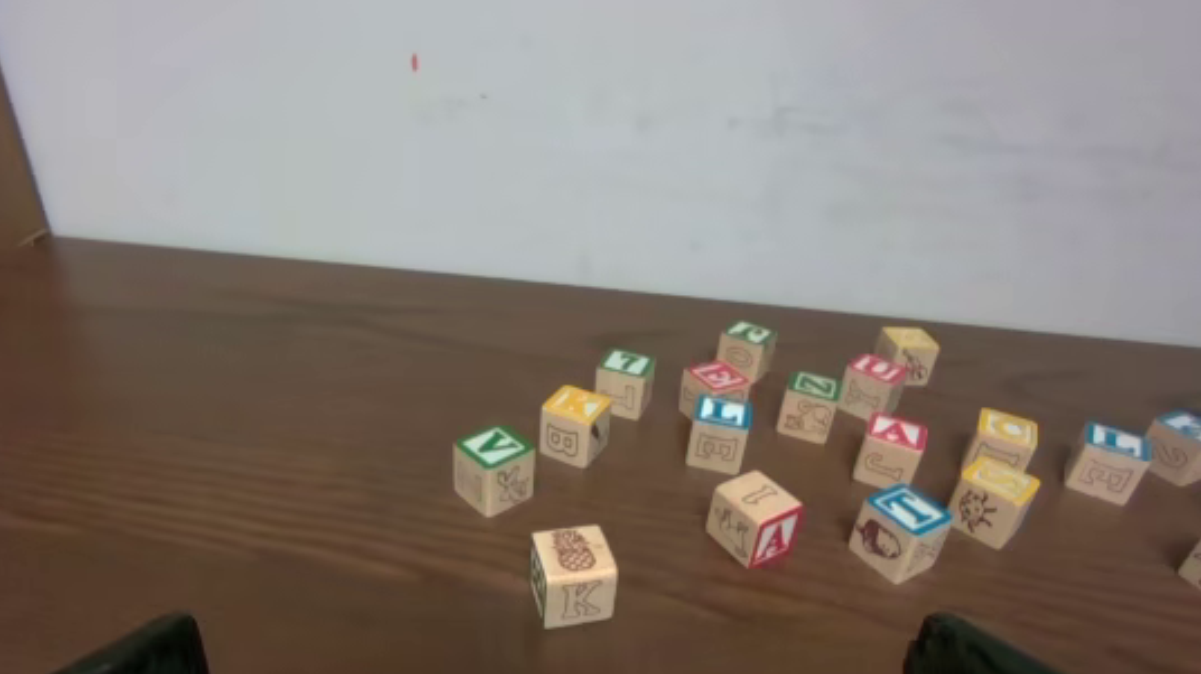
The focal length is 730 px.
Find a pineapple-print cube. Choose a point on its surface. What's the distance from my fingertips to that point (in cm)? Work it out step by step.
Where the fingertips would meet: pixel (544, 657), depth: about 9.5 cm
Pineapple-print cube: pixel (574, 565), depth: about 29.6 cm
Forward = object depth - fingertip depth = 29.6 - 9.5 = 20.1 cm
Right of the fingertips: about 1.0 cm
Down from the fingertips: about 3.3 cm
Total distance = sqrt(forward^2 + right^2 + down^2) = sqrt(20.1^2 + 1.0^2 + 3.3^2) = 20.4 cm
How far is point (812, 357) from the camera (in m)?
0.530
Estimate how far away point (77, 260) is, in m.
0.611
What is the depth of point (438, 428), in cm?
42.6
